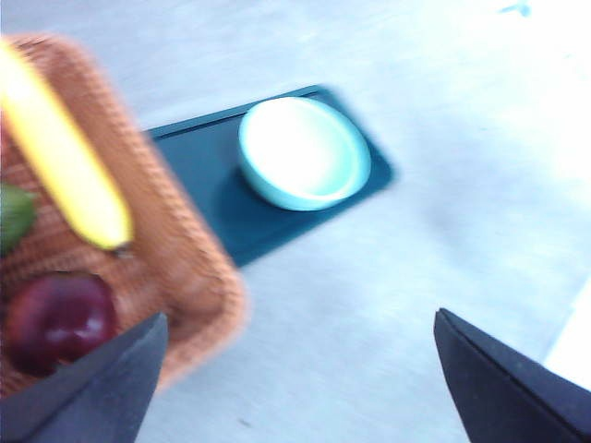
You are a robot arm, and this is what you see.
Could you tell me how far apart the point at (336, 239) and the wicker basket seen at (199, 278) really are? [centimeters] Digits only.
17.2
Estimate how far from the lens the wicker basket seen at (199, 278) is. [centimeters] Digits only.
30.7
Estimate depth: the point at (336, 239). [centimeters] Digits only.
43.6
